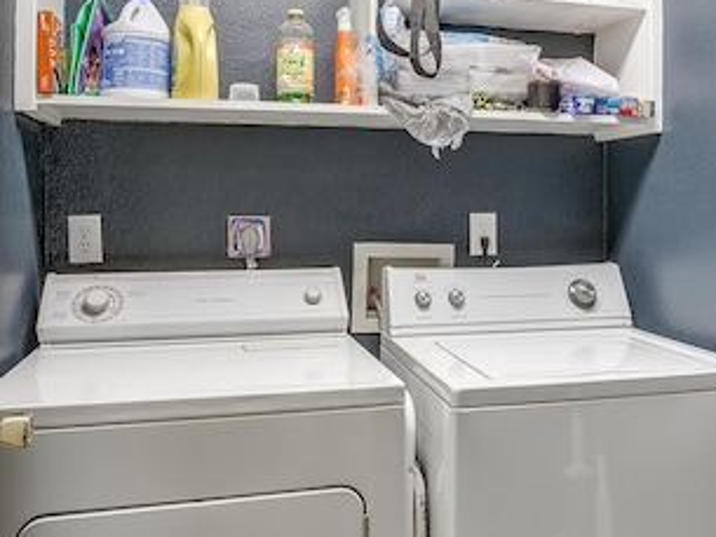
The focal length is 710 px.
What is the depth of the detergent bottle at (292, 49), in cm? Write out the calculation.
Edges: (296, 8), (294, 102)
Real span ≈ 24.4 cm
Apparent span = √((296 − 294)² + (102 − 8)²) = 94 px
Distance = focal length × real span ÷ apparent span = 710 × 24.4 ÷ 94 = 184.3 cm
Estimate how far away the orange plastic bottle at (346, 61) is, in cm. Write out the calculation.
Edges: (346, 6), (346, 105)
Real span ≈ 26.2 cm
Apparent span = 105 − 6 = 99 px
Distance = focal length × real span ÷ apparent span = 710 × 26.2 ÷ 99 = 187.9 cm
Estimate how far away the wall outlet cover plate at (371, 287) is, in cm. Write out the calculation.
Edges: (351, 264), (454, 264)
Real span ≈ 30.2 cm
Apparent span = 454 − 351 = 103 px
Distance = focal length × real span ÷ apparent span = 710 × 30.2 ÷ 103 = 208.2 cm
